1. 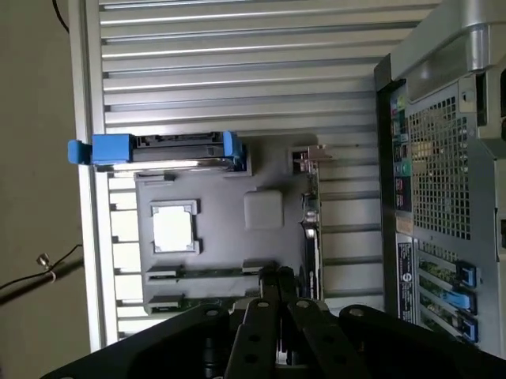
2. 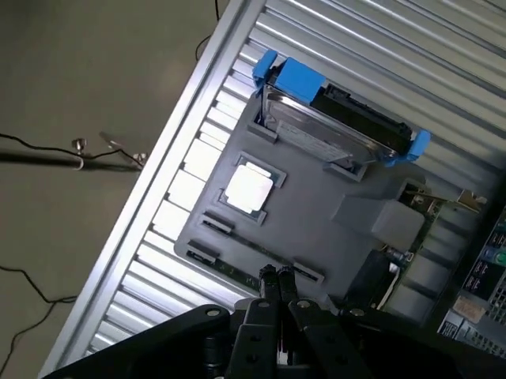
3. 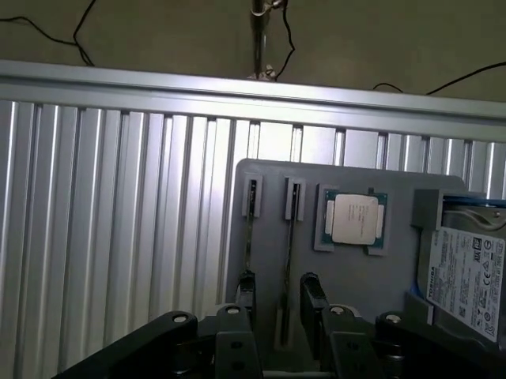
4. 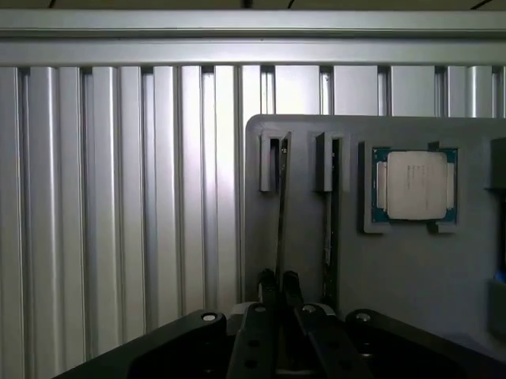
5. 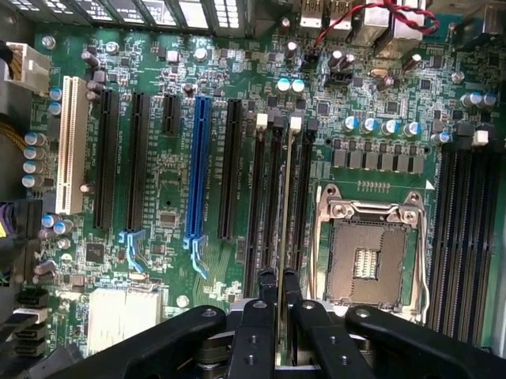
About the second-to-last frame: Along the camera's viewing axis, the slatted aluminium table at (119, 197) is 8 inches out.
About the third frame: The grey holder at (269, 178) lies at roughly 11 inches from the camera.
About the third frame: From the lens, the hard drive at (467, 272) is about 8 inches away.
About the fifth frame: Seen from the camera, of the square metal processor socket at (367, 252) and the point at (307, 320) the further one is the square metal processor socket at (367, 252).
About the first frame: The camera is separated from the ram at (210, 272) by 15 inches.
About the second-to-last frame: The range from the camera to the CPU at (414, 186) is 8 inches.
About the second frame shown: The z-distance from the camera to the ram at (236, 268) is 14 inches.
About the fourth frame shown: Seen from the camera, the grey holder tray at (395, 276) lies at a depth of 8 inches.
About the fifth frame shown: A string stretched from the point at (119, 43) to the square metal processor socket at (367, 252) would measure 8 inches.
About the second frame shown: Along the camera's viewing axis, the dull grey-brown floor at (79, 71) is 47 inches out.
